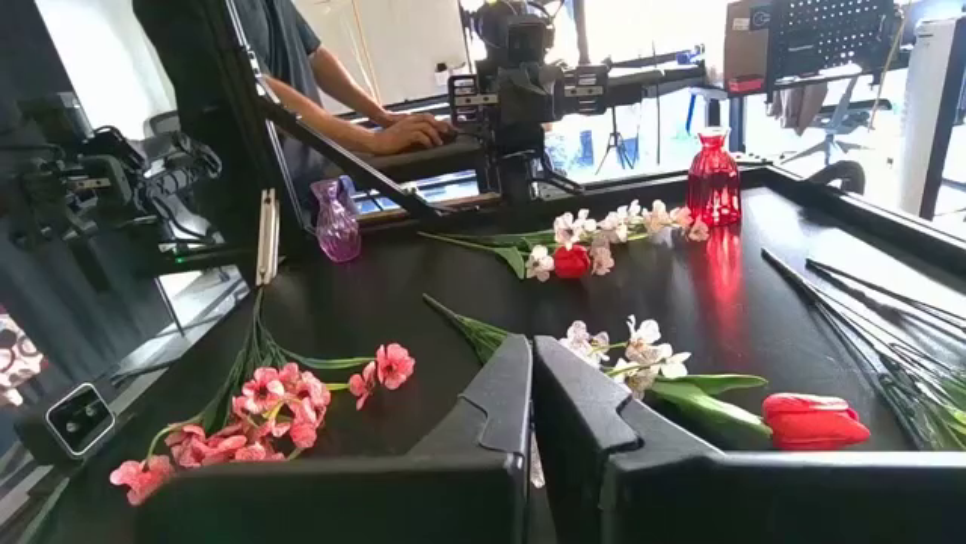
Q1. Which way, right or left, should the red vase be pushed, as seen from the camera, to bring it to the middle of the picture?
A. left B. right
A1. A

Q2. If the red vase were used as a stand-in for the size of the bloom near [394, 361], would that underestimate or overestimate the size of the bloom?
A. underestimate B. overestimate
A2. B

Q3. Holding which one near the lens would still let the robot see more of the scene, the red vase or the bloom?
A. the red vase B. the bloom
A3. B

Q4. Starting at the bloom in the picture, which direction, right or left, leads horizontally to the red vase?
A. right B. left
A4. A

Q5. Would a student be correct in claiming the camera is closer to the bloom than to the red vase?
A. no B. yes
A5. B

